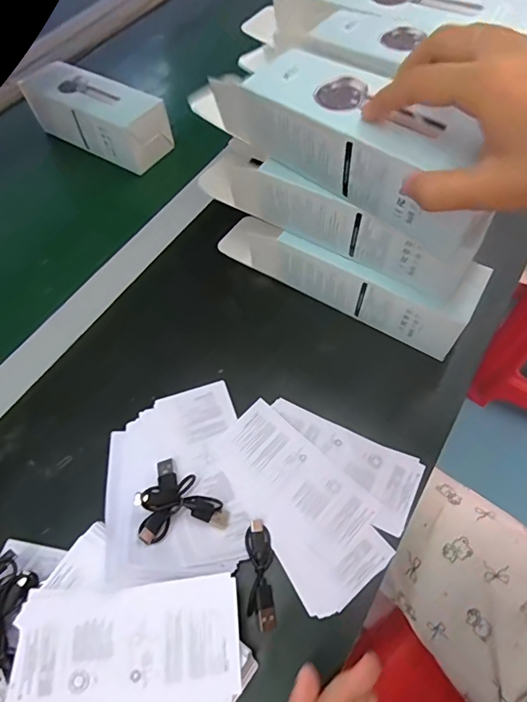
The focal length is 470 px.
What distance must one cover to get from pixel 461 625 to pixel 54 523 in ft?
1.233

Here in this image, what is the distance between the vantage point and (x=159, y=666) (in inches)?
9.97

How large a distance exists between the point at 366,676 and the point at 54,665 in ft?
0.558

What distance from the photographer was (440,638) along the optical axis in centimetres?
45.3

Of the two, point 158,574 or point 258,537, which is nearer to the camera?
point 158,574

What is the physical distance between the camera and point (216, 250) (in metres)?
0.452

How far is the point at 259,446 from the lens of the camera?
0.353m

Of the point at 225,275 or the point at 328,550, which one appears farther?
the point at 225,275

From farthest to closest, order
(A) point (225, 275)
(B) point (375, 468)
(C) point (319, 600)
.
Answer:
(A) point (225, 275) > (B) point (375, 468) > (C) point (319, 600)

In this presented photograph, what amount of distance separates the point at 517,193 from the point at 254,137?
0.612 feet

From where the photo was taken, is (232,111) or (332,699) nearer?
(332,699)

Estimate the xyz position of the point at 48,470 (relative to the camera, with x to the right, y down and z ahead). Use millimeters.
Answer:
(-160, 89, 351)

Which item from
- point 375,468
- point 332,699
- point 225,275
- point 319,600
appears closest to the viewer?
point 332,699

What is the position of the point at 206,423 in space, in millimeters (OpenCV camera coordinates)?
(-43, 56, 359)

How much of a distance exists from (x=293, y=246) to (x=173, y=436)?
177 millimetres

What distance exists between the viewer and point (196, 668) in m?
0.252

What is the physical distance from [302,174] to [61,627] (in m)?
0.319

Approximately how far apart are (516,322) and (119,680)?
910mm

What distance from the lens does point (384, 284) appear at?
0.361 meters

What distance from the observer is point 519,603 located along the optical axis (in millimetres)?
420

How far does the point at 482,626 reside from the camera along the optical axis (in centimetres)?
43.0

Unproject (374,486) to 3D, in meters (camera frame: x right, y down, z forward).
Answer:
(0.080, 0.097, 0.338)

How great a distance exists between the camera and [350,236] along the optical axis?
1.141 feet
